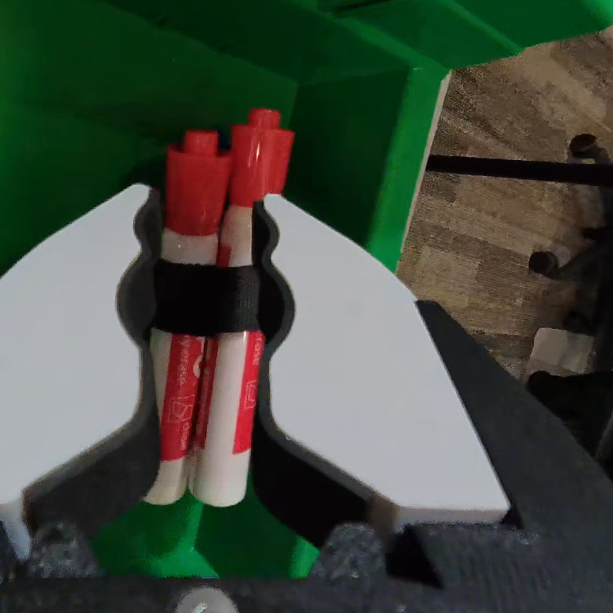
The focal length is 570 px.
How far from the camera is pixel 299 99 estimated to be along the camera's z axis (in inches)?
7.90

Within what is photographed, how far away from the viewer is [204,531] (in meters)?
0.225

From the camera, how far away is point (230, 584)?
0.056 m

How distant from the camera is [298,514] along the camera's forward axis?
0.079 m

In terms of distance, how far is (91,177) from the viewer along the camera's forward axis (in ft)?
0.520

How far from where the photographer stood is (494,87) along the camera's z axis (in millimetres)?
1570

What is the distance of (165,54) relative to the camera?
0.163 metres

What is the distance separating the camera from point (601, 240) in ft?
6.879

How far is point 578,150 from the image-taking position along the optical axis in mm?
1984
